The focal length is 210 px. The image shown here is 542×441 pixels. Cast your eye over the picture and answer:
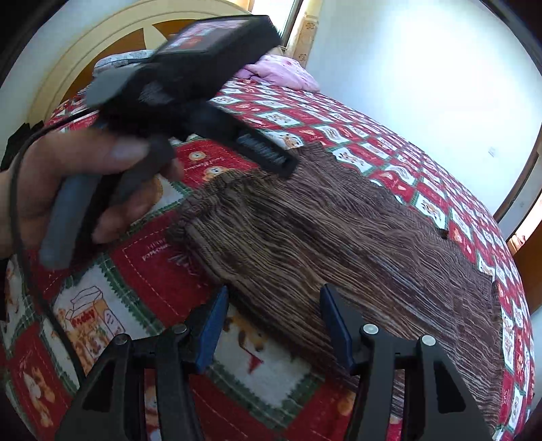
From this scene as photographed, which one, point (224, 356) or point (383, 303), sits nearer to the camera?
point (224, 356)

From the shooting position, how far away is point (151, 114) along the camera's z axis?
0.076 m

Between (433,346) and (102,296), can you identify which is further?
(102,296)

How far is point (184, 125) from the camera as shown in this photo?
9.2 cm

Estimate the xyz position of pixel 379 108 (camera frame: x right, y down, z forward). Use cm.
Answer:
(103.7, -121.4, 156.5)

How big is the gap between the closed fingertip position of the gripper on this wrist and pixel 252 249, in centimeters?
3.0

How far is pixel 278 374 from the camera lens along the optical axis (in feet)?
0.287

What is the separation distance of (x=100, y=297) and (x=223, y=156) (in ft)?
0.645

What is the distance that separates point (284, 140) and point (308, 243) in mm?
229

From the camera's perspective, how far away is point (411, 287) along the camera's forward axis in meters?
0.133

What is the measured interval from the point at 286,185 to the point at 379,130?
0.815 meters

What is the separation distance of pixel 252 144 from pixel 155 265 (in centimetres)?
9.6

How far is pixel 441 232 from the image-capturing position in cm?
23.1

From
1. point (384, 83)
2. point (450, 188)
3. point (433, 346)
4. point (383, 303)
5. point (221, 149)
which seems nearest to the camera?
point (433, 346)

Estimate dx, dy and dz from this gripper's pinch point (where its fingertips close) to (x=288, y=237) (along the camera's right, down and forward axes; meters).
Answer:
(0.010, -0.033, 0.018)

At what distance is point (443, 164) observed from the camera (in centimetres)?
141.5

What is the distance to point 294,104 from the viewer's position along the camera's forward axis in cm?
58.3

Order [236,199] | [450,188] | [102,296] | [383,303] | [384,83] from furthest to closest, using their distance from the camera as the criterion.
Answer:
[384,83] → [450,188] → [236,199] → [383,303] → [102,296]

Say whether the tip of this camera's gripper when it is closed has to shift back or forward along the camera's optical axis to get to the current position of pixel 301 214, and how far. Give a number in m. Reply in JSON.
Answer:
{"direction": "forward", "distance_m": 0.033}

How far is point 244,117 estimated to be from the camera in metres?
0.351

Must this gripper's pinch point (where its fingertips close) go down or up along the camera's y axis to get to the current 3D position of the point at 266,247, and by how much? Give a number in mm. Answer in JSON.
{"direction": "up", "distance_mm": 27}

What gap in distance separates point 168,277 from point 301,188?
14.0 centimetres

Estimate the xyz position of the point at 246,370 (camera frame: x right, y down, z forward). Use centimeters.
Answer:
(-1.3, 6.7, 8.5)

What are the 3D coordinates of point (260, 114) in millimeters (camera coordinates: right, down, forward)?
(-27, -253, 392)

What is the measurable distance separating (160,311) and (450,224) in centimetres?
43.5

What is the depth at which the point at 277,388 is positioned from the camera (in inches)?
3.23

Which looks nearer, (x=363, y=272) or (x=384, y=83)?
(x=363, y=272)
